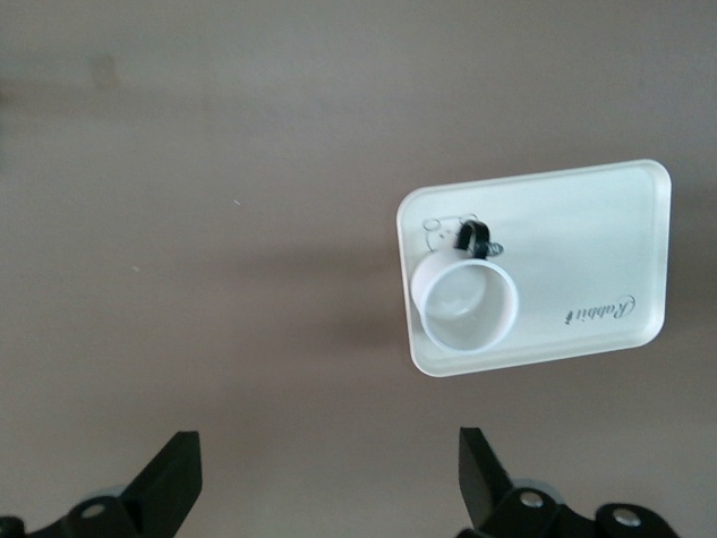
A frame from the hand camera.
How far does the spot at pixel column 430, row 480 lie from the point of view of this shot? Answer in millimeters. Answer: Roughly 556 millimeters.
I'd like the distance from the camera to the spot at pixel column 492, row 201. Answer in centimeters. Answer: Roughly 47.9 centimeters from the viewpoint.
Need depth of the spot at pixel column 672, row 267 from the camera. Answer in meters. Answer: It's about 0.511 meters away.
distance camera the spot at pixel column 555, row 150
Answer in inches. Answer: Estimated at 18.5 inches.
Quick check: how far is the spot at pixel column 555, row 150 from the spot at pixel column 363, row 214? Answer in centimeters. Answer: It comes to 21.9 centimeters.
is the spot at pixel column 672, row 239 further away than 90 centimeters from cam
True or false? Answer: false
